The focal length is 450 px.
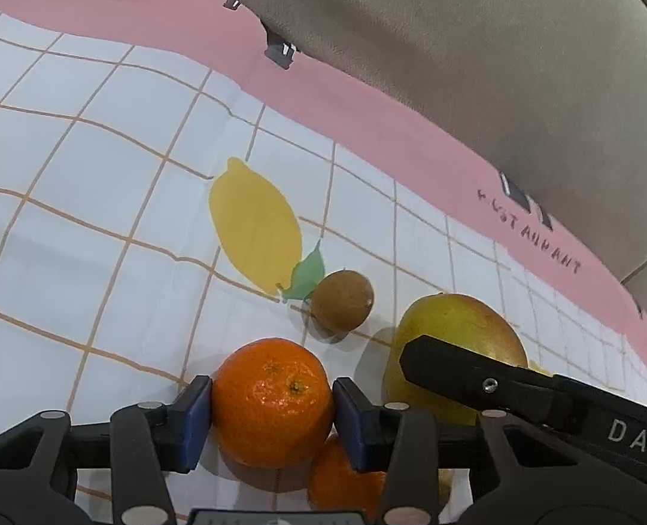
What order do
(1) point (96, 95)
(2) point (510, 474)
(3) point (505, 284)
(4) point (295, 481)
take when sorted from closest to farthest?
(2) point (510, 474)
(4) point (295, 481)
(1) point (96, 95)
(3) point (505, 284)

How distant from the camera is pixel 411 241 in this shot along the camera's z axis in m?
0.265

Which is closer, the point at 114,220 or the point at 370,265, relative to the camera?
the point at 114,220

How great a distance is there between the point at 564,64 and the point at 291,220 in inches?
13.07

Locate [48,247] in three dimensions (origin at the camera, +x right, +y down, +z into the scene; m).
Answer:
(-0.105, -0.007, 0.148)

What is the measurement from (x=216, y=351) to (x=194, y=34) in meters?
0.198

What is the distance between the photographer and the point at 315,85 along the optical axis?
28.0 centimetres

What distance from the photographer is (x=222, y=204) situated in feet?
0.650

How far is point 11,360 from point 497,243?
32.1cm

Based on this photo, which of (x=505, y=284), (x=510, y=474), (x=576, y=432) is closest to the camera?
(x=510, y=474)

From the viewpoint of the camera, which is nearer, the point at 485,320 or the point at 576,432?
the point at 576,432

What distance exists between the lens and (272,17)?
327 mm

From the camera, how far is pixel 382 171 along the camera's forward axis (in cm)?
28.2

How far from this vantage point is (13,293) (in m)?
0.134

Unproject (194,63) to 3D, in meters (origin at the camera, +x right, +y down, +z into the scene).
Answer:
(-0.070, -0.114, 0.227)

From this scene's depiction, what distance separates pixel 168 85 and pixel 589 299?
0.422 metres

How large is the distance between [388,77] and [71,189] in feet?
0.944

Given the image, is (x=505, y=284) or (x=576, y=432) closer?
(x=576, y=432)

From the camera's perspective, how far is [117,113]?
0.189 m

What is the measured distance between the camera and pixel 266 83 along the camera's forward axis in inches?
9.99

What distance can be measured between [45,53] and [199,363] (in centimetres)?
18.9

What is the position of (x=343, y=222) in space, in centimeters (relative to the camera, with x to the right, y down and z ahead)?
(1.1, -2.2, 23.7)

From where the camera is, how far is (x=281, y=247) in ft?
0.677
